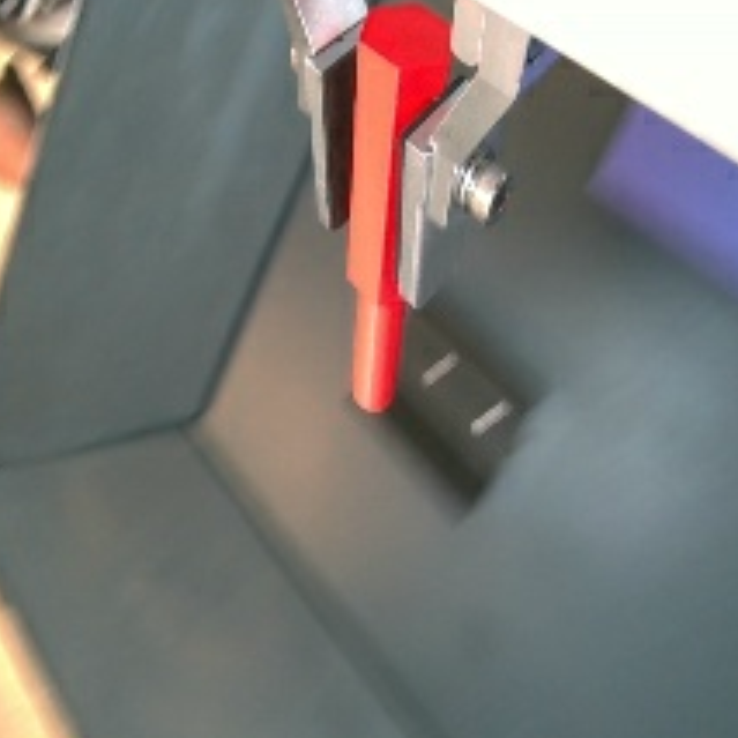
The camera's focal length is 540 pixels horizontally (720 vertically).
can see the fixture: YES
